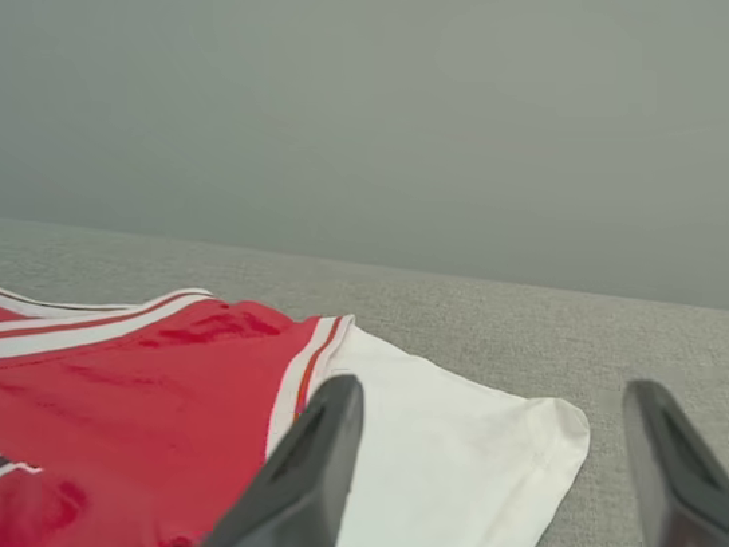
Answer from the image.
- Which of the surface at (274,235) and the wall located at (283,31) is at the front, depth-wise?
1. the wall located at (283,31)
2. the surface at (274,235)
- 1.
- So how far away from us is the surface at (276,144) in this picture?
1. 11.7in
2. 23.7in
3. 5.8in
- 2.
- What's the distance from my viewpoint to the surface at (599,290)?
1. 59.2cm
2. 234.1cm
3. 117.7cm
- 1.
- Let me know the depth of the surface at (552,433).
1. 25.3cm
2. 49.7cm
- 1.
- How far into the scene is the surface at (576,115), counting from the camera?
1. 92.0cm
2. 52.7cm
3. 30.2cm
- 2.
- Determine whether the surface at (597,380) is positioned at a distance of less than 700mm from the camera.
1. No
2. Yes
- 2.
